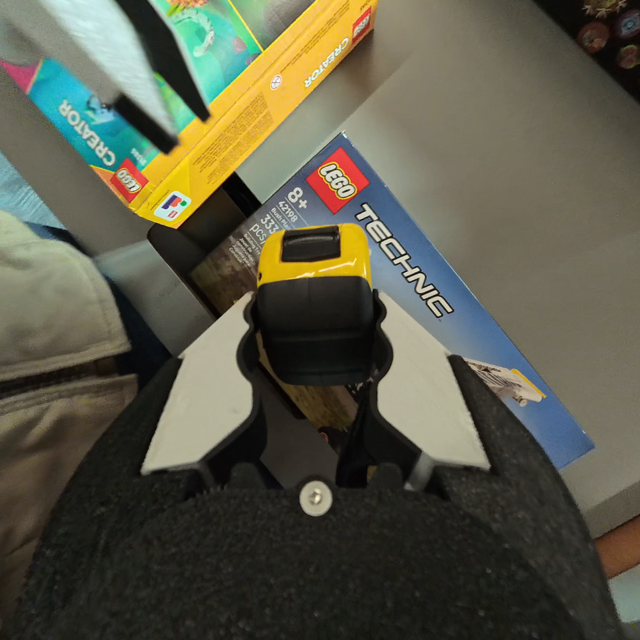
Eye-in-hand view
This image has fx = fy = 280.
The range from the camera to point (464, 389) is 8cm.
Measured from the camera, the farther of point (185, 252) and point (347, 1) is point (185, 252).
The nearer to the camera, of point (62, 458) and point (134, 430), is point (134, 430).
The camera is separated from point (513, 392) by 18cm.
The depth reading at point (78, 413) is 19cm.
